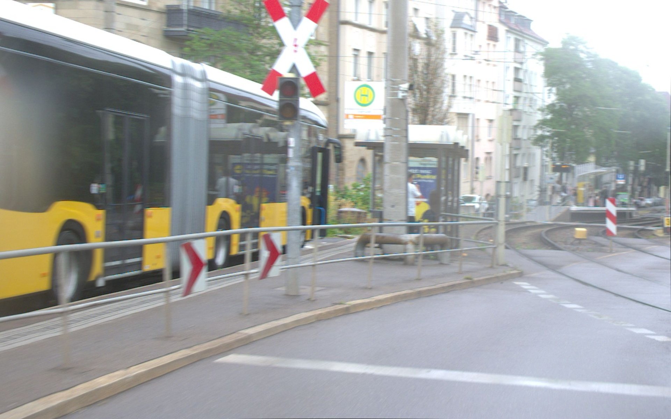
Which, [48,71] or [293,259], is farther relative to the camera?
[48,71]

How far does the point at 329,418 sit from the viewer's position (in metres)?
8.19

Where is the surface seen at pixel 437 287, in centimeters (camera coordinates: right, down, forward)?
(159, 125, 1824)

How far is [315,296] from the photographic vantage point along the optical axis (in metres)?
15.6

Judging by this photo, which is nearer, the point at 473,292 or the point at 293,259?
the point at 293,259

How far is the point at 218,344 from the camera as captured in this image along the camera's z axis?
1110 centimetres

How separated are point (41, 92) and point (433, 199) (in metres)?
14.3

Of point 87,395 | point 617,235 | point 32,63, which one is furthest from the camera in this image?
point 617,235

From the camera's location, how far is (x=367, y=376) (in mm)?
10002

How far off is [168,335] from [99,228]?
3.04 m

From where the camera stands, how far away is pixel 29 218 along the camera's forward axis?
12.3 meters

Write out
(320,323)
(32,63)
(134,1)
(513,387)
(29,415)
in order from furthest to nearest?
(134,1), (32,63), (320,323), (513,387), (29,415)

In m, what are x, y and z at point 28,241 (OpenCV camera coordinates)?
(-3.11, 0.37, 12.23)

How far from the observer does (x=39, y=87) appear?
15.7m

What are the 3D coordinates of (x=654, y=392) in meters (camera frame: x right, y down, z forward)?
(2.62, 1.52, 9.76)

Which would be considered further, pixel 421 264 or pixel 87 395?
pixel 421 264

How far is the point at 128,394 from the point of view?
8561 mm

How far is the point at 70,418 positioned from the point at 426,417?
248cm

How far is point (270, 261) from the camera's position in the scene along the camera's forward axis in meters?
13.0

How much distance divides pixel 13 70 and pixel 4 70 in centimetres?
13

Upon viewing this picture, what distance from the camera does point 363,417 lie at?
8230 mm

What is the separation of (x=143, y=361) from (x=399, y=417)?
364 centimetres

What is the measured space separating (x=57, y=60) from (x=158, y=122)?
153 centimetres
